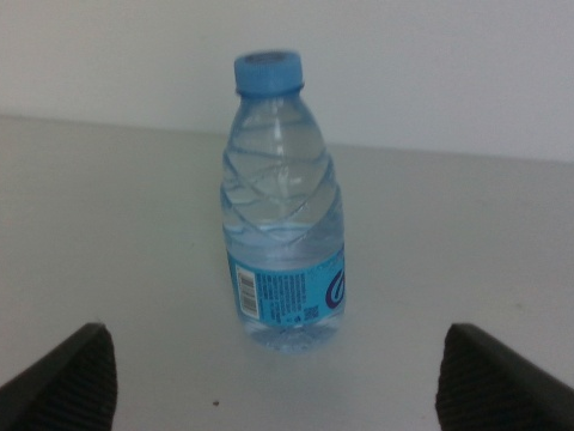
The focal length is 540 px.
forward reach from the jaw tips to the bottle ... 5.8 in
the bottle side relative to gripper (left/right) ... right
